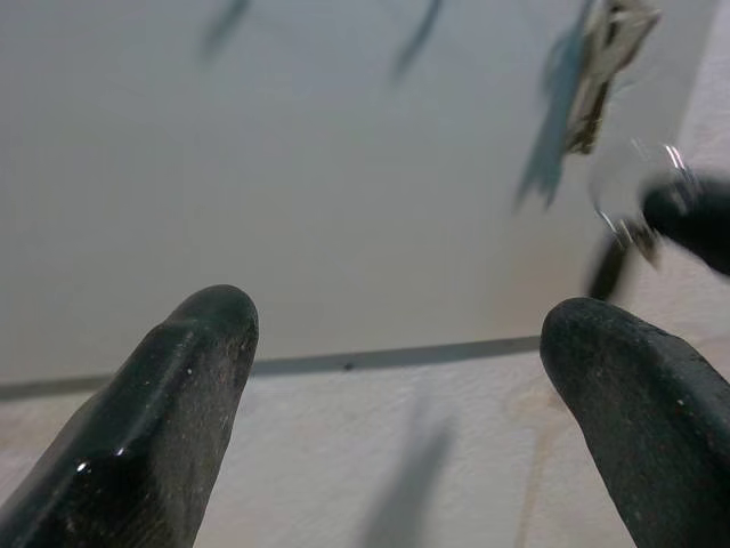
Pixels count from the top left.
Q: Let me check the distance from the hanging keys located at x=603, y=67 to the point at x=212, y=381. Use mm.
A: Close to 190 millimeters.
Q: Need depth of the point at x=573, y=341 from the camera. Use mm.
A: It's 91 millimeters away.
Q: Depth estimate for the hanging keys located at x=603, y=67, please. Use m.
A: 0.184 meters or so.
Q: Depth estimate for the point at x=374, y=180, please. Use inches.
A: Roughly 7.1 inches from the viewpoint.
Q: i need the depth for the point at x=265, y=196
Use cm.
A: About 16.9 centimeters from the camera.
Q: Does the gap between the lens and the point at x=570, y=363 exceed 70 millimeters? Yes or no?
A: Yes.
